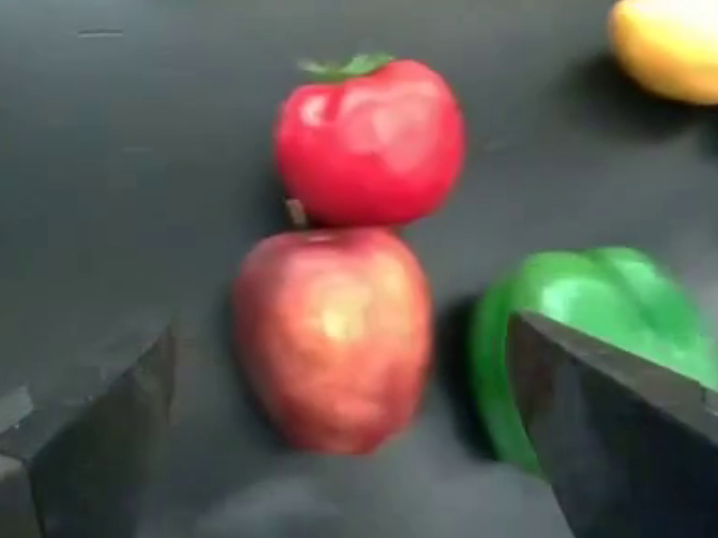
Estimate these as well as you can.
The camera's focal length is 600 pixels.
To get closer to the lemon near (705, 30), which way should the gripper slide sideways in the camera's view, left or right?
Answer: Right.
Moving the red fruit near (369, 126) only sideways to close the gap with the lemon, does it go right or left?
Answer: Right.
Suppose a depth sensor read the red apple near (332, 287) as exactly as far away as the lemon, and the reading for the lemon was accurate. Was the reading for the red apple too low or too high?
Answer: Too high.
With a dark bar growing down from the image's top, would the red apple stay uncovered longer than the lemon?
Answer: Yes.
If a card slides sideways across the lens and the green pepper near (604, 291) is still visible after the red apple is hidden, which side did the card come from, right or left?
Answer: Left.
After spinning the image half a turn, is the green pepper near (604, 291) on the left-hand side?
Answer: Yes.
